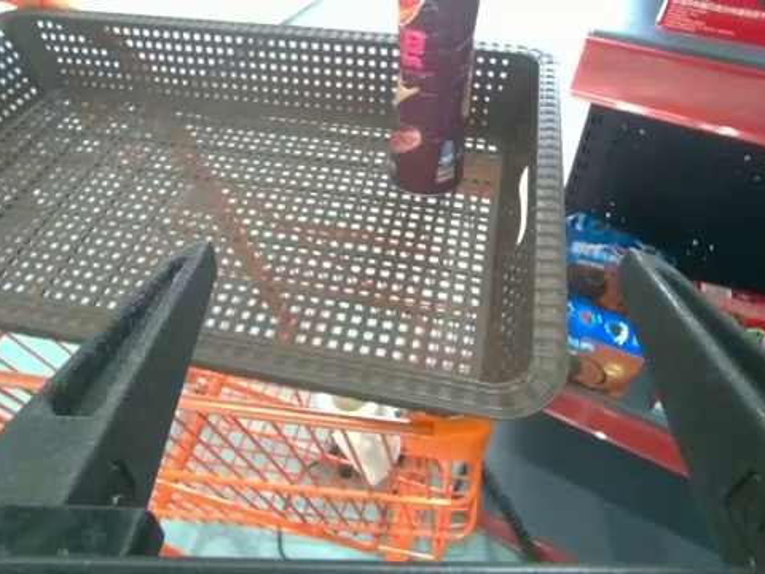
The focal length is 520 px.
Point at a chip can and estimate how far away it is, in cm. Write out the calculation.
Pixel: (432, 96)
Opposite edges: (396, 94), (465, 98)
Size in the image = √((465 − 396)² + (98 − 94)²) = 69 px
Actual size ≈ 4.8 cm
Distance from the camera = focal length × actual size / size in the image = 520 × 4.8 / 69 = 36.2 cm
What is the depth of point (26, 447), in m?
0.073
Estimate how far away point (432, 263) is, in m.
0.382
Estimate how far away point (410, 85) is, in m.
0.356
